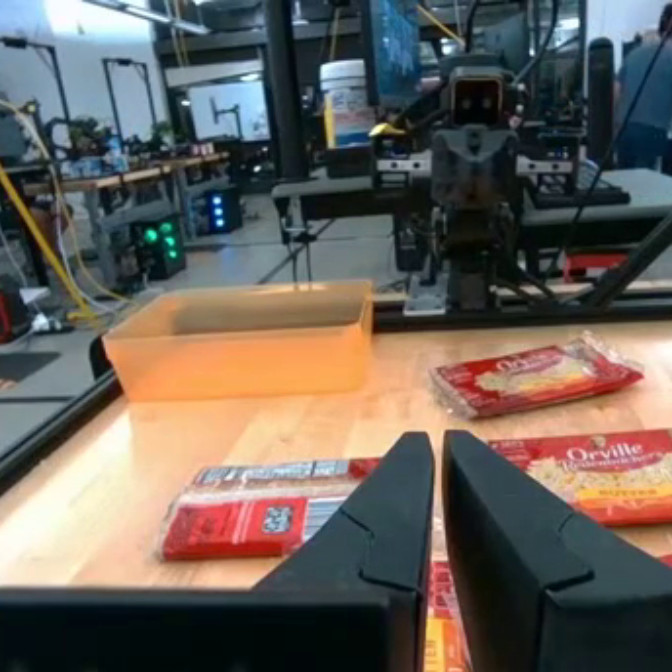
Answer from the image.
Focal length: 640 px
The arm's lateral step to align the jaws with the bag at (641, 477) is fifteen centimetres right.
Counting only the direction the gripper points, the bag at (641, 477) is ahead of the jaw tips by twenty-six centimetres.
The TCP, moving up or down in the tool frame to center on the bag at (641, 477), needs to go fifteen centimetres down.
